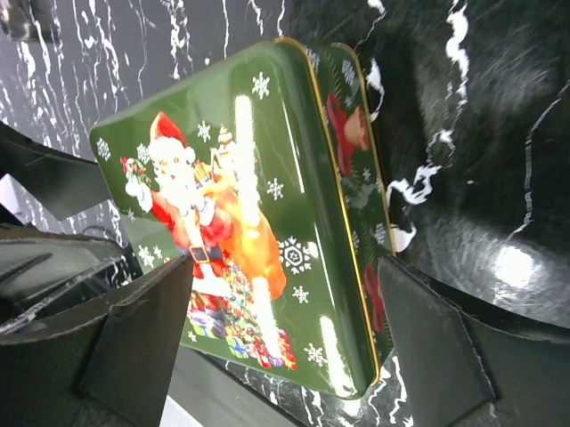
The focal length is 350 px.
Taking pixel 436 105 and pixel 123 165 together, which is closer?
pixel 436 105

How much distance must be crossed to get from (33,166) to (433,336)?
29.1cm

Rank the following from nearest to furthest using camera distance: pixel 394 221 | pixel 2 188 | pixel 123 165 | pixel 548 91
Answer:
pixel 548 91, pixel 394 221, pixel 123 165, pixel 2 188

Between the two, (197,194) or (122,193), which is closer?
(197,194)

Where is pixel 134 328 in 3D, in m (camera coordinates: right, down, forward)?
(-0.041, 0.030, 0.092)

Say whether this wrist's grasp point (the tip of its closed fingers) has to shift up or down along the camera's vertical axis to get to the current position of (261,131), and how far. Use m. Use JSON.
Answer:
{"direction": "up", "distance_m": 0.055}

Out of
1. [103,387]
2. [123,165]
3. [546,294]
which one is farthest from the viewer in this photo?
[123,165]

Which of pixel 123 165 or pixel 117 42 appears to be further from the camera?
pixel 117 42

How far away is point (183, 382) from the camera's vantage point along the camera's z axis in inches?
16.92

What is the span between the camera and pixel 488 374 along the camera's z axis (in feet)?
0.220

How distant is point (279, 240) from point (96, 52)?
11.35 inches

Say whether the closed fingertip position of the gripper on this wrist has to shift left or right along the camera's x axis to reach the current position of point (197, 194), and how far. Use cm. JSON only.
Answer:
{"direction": "left", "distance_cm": 4.5}

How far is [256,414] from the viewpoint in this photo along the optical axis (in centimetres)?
34.5

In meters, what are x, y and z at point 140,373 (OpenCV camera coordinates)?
(-0.041, 0.043, 0.096)

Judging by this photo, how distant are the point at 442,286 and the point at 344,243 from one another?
51 mm

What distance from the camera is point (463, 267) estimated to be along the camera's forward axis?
0.572ft

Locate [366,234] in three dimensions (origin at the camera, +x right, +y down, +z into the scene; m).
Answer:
(0.036, 0.008, 0.162)

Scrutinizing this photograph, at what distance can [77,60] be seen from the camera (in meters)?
0.346

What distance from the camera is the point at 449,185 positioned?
0.545 feet

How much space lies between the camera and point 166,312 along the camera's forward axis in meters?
0.115

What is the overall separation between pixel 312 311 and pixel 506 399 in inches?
4.00

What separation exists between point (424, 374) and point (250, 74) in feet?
0.395

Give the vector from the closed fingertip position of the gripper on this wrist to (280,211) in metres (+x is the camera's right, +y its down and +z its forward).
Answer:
(-0.002, -0.022, 0.002)

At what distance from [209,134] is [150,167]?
58 millimetres

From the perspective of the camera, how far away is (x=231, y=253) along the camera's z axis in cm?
18.1

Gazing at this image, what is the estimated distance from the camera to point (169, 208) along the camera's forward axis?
0.656ft

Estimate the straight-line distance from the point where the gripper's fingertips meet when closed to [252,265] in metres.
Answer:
0.030
